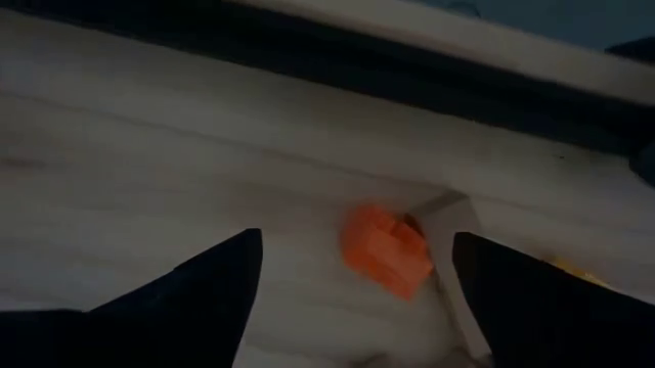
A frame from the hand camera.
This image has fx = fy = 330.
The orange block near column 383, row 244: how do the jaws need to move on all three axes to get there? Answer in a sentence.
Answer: The orange block near column 383, row 244 is 10 millimetres right, 11 millimetres down and 16 millimetres forward.
